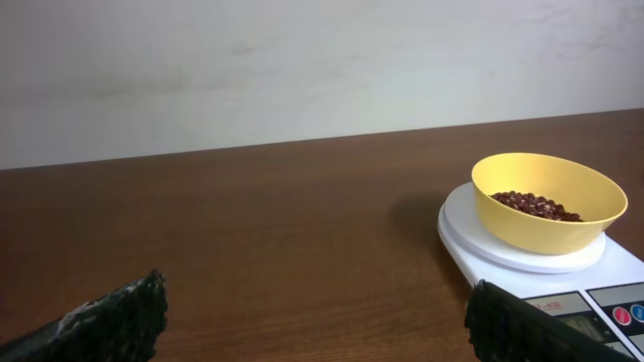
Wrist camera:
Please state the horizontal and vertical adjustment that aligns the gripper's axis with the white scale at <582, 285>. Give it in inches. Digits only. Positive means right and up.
8.6, -4.9
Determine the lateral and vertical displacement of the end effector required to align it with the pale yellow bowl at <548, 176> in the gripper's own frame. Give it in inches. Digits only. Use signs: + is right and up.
9.3, -2.8
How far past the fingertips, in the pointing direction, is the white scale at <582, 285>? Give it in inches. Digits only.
5.3
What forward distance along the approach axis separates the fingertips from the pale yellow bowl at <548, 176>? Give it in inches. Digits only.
9.3
